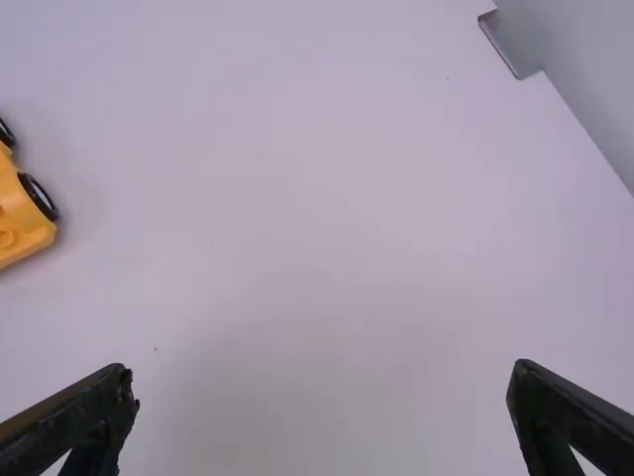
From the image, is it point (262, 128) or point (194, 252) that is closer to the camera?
point (194, 252)

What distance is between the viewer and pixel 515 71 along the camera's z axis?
317mm

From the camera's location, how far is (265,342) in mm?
217

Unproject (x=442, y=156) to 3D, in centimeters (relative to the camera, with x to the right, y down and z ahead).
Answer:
(8.9, -6.2, 27.7)

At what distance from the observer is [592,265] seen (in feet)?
0.93

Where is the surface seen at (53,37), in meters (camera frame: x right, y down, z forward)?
(-0.160, -0.125, 0.234)

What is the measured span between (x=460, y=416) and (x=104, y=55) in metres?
0.31

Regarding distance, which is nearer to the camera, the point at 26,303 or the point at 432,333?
the point at 26,303

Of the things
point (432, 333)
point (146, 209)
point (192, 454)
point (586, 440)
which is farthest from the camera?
point (432, 333)

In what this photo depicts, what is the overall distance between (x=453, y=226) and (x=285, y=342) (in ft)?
0.45

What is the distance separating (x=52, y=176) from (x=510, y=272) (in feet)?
0.95

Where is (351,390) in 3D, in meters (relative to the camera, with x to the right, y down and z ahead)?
(0.019, 0.084, 0.221)

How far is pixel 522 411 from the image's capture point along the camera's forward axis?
0.291ft

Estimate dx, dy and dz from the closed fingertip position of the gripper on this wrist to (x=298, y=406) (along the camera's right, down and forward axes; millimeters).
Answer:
(-11, 55, 117)

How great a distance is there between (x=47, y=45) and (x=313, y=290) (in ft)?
0.71

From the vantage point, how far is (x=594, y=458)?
0.217 feet

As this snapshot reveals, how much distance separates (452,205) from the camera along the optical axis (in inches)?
10.56

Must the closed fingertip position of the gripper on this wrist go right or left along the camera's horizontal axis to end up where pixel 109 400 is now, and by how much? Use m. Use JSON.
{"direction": "left", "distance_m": 0.047}

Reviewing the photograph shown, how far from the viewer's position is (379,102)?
276 mm

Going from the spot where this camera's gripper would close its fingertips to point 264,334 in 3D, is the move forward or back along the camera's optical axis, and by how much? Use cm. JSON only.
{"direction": "forward", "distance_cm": 12.3}

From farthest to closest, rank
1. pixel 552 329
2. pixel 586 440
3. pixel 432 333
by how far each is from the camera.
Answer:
pixel 552 329 → pixel 432 333 → pixel 586 440

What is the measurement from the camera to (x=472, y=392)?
23.7 cm

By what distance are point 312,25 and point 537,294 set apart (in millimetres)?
248

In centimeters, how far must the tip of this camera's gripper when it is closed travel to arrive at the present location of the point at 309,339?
13.0

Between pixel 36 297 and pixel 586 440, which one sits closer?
pixel 586 440

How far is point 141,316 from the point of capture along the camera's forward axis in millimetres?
205

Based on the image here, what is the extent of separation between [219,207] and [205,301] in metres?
0.06
